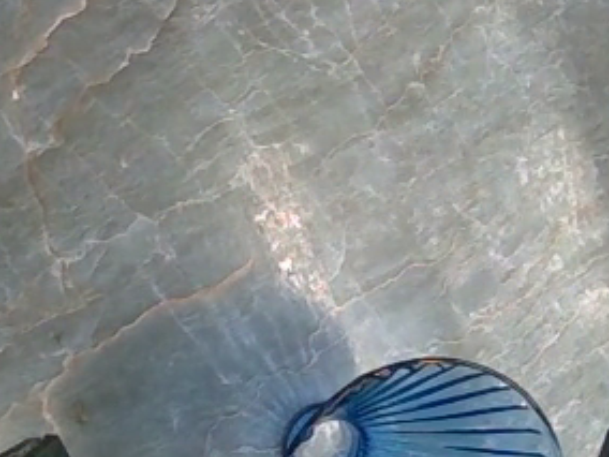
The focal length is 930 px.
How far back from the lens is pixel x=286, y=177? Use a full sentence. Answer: Relative to the camera, pixel x=286, y=177 sits at a depth of 31.6cm.
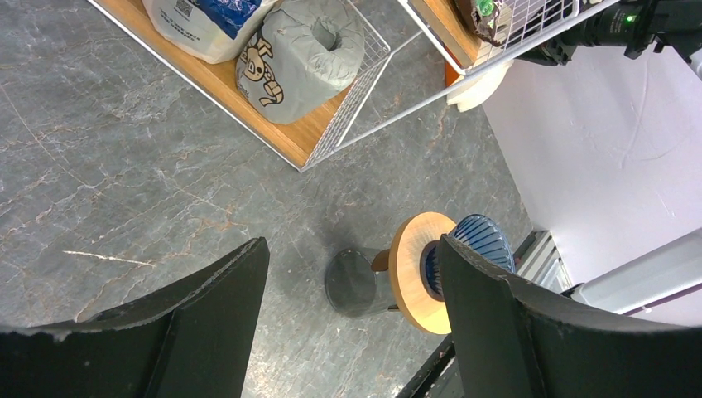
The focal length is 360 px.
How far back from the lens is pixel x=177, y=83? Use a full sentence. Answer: Relative to the camera, pixel x=177, y=83 sits at a depth of 37.8cm.
